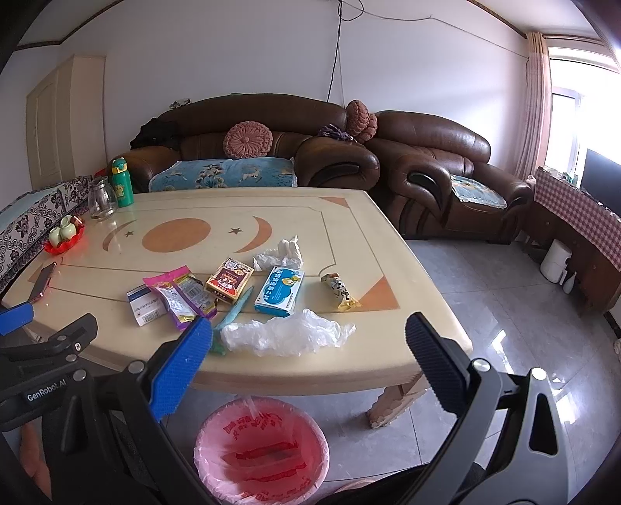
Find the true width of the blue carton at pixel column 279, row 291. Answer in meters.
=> Just about 0.063 m.
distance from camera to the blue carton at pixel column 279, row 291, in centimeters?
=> About 40.9 cm.
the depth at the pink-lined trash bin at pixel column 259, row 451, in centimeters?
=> About 48.6 cm.
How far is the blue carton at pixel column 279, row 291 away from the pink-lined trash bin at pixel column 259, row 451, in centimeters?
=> About 51.0 cm, straight-line.
